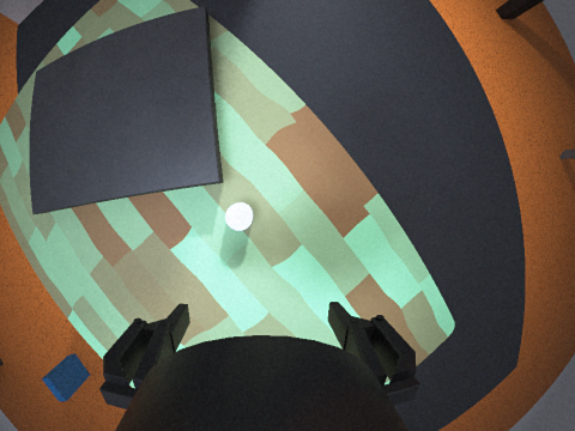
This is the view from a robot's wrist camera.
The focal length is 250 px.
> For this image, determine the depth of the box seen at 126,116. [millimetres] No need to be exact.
182
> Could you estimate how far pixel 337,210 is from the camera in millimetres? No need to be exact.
230
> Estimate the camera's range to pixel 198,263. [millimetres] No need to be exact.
222
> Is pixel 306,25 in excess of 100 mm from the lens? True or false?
True.
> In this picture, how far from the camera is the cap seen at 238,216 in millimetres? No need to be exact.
205
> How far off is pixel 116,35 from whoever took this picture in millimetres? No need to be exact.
170
